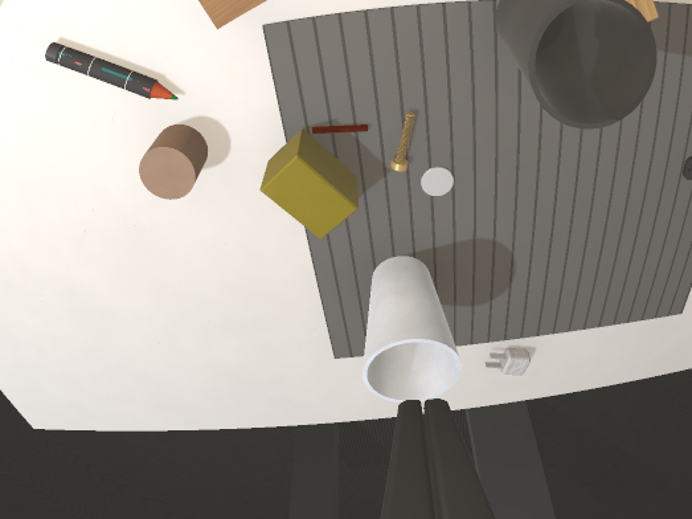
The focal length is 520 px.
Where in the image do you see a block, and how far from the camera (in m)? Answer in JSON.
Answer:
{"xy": [311, 184], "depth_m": 0.312}

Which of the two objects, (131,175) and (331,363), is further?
(331,363)

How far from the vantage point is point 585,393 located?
71.01 inches

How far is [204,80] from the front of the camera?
1.035 ft

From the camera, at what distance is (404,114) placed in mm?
328

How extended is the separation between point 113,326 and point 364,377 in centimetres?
25.9

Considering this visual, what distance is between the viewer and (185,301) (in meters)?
0.433

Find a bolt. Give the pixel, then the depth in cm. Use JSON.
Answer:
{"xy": [404, 143], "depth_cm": 33.3}

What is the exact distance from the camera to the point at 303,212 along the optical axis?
32.5 centimetres

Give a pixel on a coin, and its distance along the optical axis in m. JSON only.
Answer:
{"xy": [437, 180], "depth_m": 0.356}

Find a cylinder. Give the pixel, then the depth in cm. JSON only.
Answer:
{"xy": [173, 162], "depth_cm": 31.2}

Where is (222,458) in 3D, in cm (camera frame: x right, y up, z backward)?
(-52.7, -84.8, -206.4)

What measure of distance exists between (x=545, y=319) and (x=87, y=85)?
41.8 cm

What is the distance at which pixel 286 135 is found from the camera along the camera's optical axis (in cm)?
33.8

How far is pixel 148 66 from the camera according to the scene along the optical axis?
30.8 cm

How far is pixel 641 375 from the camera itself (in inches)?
19.78

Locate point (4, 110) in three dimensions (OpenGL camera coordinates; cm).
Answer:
(-25.5, 11.1, -32.0)

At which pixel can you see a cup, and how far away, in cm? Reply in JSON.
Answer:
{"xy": [578, 52], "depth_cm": 26.6}

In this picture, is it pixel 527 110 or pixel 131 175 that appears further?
pixel 131 175

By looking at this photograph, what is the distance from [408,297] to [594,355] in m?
0.254

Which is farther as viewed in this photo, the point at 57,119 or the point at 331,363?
the point at 331,363

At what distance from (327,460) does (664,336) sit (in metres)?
1.327
